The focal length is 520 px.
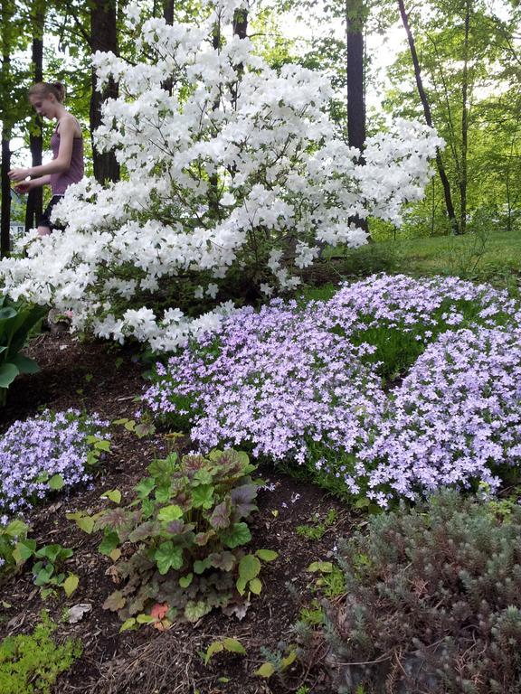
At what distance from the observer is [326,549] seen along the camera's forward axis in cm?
263

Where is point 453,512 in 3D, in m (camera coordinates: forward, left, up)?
(2.18, -0.81, -0.70)

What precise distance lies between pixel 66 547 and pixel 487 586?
2330 millimetres

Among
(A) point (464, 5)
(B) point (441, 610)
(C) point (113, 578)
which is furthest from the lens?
(A) point (464, 5)

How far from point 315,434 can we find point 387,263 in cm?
359

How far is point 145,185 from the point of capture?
4.75m

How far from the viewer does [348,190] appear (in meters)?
5.11

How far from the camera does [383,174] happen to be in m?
4.91

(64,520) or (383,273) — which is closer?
(64,520)

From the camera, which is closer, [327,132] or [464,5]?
[327,132]

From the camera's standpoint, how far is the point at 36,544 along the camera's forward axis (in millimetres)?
3068

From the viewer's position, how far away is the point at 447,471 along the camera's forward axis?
2656 mm

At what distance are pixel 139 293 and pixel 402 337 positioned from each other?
2.55 meters

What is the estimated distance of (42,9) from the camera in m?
7.62

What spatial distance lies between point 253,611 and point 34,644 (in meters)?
1.01

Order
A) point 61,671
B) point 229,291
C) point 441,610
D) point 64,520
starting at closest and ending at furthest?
1. point 441,610
2. point 61,671
3. point 64,520
4. point 229,291

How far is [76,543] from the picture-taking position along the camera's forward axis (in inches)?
121

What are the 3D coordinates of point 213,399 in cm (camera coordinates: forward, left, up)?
(382, 34, -39)

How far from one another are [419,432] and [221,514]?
3.93 feet

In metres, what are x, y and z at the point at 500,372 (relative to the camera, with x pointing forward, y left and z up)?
(3.12, -1.45, -0.16)

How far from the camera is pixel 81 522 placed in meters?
3.04

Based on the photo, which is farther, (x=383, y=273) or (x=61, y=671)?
(x=383, y=273)

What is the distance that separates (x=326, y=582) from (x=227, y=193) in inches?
124
